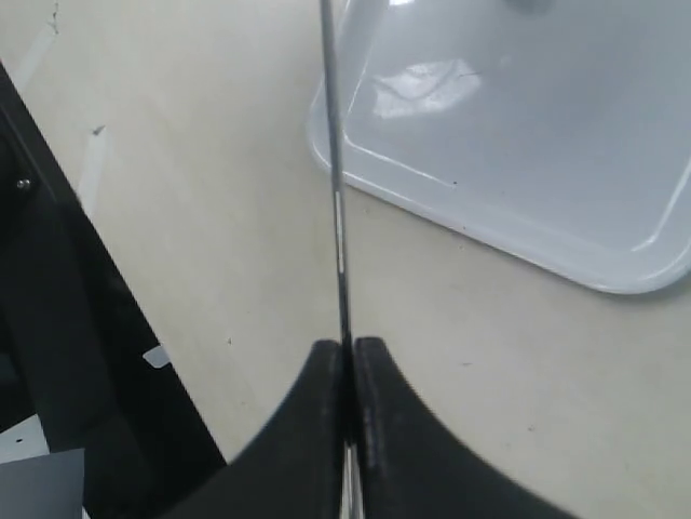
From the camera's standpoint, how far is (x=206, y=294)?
0.344 meters

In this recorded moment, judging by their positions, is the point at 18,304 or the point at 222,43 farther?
the point at 18,304

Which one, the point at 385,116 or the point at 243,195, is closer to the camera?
the point at 385,116

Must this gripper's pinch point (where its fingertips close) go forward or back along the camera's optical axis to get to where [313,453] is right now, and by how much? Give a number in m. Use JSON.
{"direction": "back", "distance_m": 0.047}

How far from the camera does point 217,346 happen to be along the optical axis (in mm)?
339

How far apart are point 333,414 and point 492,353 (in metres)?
0.189

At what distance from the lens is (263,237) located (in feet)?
1.059

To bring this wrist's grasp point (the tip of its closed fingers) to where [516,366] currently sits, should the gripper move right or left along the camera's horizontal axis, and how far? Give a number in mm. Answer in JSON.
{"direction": "right", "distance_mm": 80}

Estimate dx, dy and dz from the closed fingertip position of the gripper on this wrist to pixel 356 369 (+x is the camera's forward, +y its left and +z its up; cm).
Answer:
(-2.0, -0.1, 0.9)

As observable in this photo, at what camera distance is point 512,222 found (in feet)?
0.820

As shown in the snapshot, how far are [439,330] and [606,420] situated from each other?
3.20 inches

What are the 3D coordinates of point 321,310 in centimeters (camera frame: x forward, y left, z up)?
(30.3, 1.3, -4.2)

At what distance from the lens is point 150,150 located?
0.370 metres

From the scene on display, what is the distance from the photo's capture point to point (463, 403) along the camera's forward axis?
10.38 inches

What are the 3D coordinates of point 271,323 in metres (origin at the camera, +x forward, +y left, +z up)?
(0.320, 0.044, -0.052)

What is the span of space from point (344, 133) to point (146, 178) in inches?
6.23

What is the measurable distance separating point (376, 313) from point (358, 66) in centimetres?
13.4

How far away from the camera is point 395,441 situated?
0.076m

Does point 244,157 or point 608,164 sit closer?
point 608,164

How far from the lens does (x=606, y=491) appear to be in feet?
0.766

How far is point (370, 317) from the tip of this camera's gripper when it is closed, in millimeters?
168

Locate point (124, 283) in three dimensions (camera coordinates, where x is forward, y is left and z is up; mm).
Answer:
(393, 161, -34)

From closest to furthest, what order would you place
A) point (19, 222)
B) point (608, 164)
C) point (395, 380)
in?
point (395, 380)
point (608, 164)
point (19, 222)

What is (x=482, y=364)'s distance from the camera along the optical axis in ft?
0.851

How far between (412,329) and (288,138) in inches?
5.19

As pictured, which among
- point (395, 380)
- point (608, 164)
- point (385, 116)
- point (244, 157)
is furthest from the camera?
point (244, 157)

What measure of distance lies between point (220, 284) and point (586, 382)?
0.703 feet
